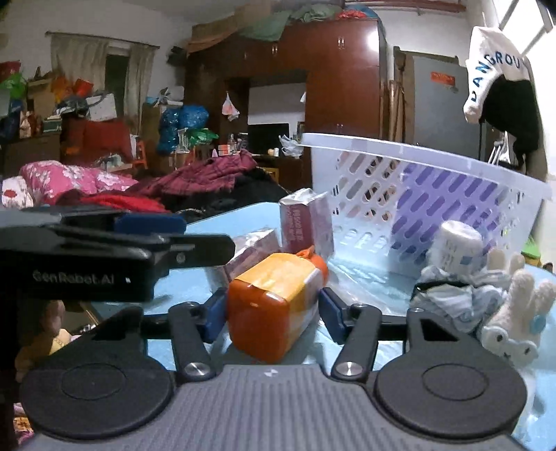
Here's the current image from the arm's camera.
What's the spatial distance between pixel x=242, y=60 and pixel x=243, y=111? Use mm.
Just about 756 mm.
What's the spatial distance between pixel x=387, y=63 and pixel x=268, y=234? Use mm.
Just about 3065 mm.
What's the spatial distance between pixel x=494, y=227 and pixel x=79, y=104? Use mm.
Just about 3241 mm.
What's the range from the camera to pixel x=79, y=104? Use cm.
Roughly 196 cm from the viewpoint.
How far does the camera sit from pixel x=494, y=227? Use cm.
Approximately 18 cm.
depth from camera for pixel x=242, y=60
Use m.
Approximately 2.66 m.
